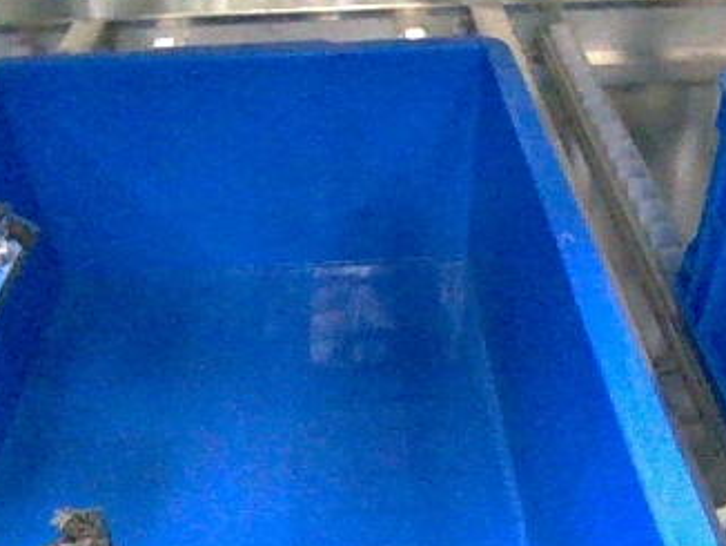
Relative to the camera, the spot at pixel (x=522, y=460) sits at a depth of 19.5 in.
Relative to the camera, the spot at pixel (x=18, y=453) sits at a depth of 22.0 in.
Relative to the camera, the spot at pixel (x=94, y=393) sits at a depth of 23.9 in.
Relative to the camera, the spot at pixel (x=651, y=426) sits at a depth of 12.5 in.
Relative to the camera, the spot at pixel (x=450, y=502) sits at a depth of 20.1 in.
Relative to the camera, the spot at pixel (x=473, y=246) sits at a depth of 26.2 in.
